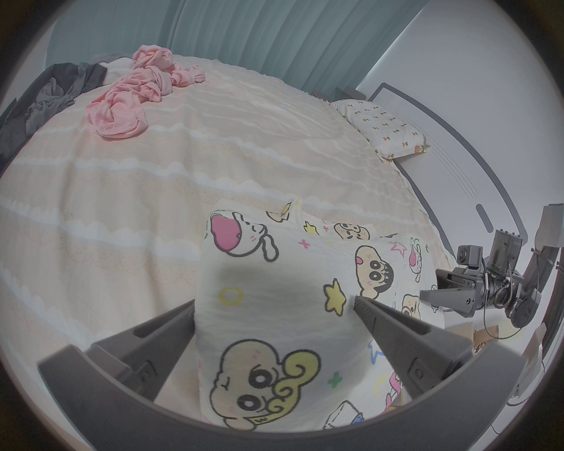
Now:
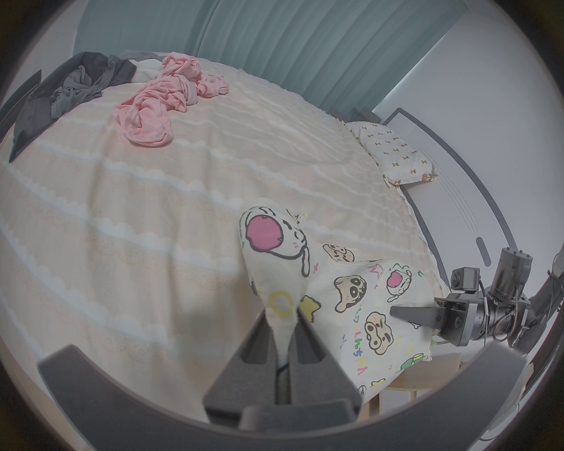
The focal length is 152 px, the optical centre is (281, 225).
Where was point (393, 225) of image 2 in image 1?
[394, 197]
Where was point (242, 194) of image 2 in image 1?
[229, 173]
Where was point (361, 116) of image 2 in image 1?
[345, 94]
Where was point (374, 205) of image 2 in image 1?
[372, 178]
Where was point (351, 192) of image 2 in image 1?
[348, 166]
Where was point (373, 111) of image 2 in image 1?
[356, 89]
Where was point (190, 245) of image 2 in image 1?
[172, 236]
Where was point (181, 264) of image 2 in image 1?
[164, 260]
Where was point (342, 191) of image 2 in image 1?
[339, 165]
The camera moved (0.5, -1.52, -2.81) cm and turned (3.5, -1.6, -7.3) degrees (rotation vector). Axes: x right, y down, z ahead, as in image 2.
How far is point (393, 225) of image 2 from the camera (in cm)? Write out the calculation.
In image 1: (394, 197)
Lens distortion: too large to triangulate
Depth by eye ≈ 41.9 cm
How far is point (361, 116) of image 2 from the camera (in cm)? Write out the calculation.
In image 1: (345, 94)
Lens distortion: too large to triangulate
Depth by eye ≈ 117.4 cm
